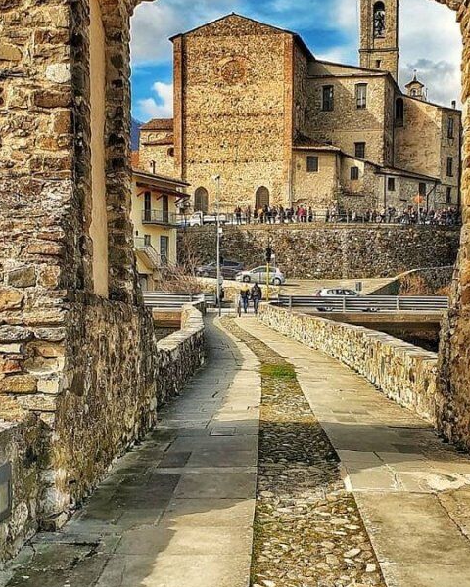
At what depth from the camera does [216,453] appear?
720 cm

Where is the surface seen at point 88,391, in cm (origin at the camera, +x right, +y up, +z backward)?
(-106, -72, -570)

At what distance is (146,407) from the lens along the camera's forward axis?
27.5ft

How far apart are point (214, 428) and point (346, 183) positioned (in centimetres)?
5091

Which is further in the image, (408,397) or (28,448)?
(408,397)

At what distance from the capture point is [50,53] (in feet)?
17.9

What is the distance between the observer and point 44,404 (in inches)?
195

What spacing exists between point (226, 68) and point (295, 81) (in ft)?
16.7

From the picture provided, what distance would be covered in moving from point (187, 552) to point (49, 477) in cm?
104

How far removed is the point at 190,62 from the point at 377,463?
55.0m

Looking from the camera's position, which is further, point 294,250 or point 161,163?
point 161,163

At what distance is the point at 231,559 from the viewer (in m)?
4.21

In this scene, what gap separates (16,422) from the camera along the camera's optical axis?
4.57 meters

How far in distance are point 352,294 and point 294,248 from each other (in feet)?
42.1

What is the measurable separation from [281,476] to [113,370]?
1687 millimetres

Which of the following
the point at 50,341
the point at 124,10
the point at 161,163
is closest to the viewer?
the point at 50,341

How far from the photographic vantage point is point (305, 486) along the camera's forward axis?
590 centimetres

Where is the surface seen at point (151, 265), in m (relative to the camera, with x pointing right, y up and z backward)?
(-4.64, 1.53, -43.78)

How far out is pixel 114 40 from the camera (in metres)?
7.47

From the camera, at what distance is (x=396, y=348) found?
11.8 metres

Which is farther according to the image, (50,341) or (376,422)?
(376,422)

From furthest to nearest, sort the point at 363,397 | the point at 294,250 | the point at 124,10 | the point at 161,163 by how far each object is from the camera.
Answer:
1. the point at 161,163
2. the point at 294,250
3. the point at 363,397
4. the point at 124,10

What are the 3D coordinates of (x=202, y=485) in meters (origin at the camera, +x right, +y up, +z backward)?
(-0.25, -1.48, -5.94)
